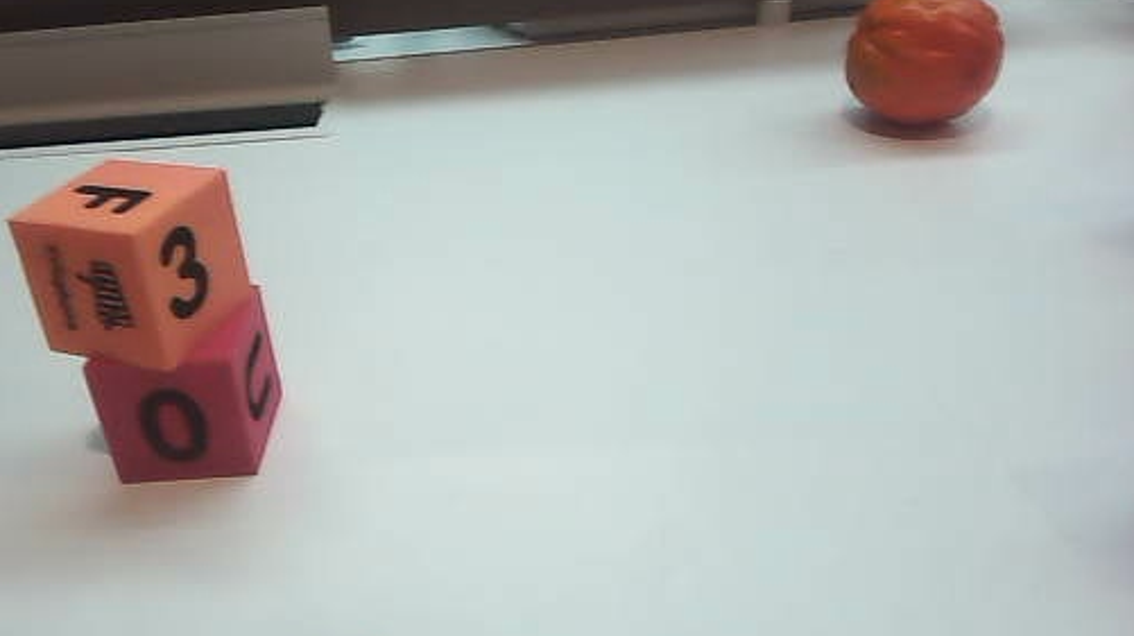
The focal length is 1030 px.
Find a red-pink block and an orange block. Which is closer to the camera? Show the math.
Red-pink block: pixel (195, 419), depth ≈ 35.2 cm
Orange block: pixel (130, 250), depth ≈ 31.5 cm
Depths: 31.5 < 35.2
Answer: orange block
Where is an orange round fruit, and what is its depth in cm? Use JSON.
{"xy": [924, 46], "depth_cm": 52.6}
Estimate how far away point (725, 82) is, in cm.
65.9
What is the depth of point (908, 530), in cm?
31.1
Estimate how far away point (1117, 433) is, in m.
0.34
